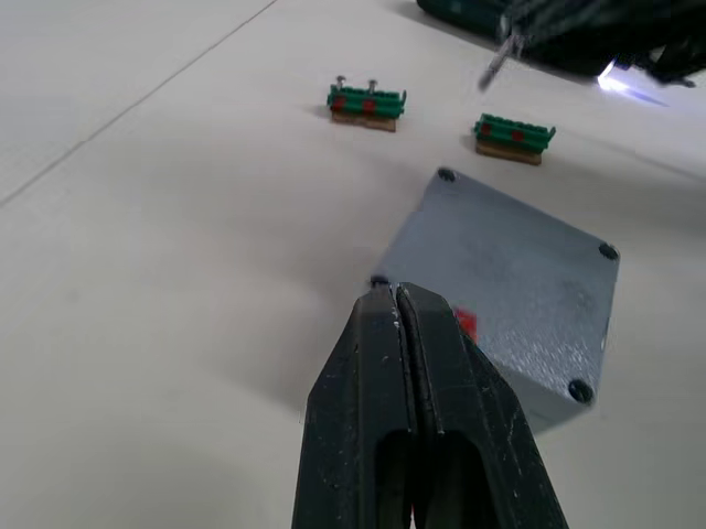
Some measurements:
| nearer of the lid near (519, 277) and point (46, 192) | the lid near (519, 277) |
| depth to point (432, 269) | 15 cm |
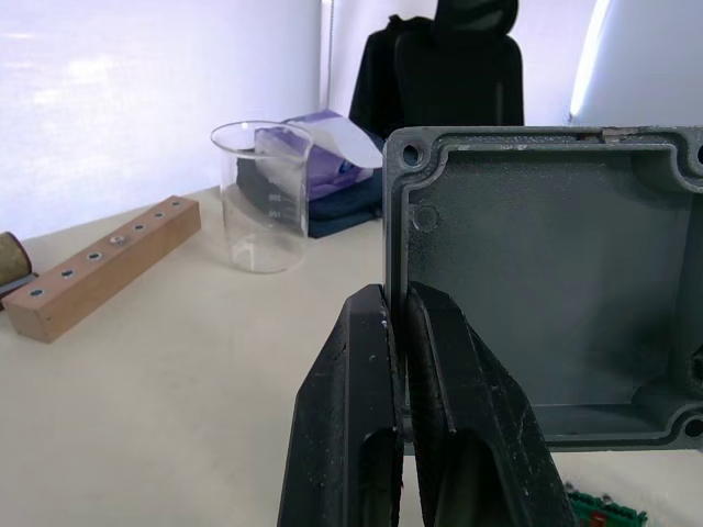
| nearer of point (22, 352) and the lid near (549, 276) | the lid near (549, 276) |
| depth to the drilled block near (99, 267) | 37 cm |
